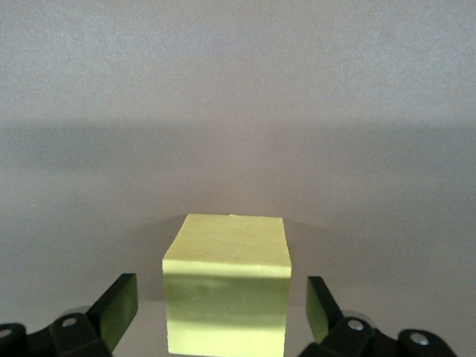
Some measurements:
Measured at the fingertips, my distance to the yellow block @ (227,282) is 0.03 m.
